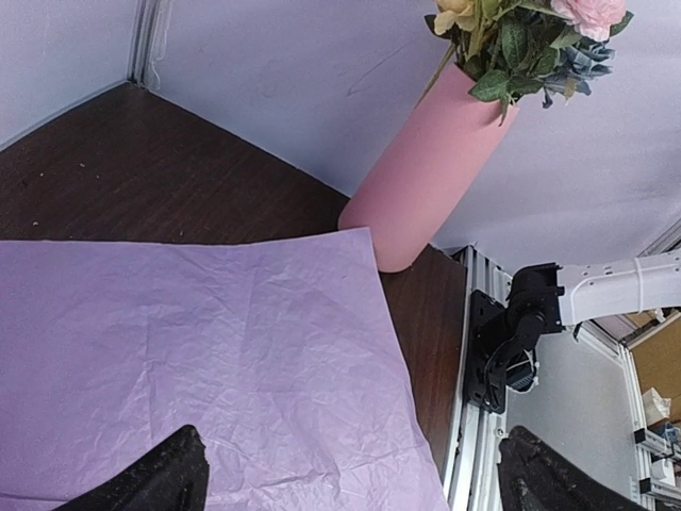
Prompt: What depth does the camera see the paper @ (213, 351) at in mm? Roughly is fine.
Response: 321

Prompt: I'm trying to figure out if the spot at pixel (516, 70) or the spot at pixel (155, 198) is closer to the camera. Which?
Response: spot at pixel (516, 70)

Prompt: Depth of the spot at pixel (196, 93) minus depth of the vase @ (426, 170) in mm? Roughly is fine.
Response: 209

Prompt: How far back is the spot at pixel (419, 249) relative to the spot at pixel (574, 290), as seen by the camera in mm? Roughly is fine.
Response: 109

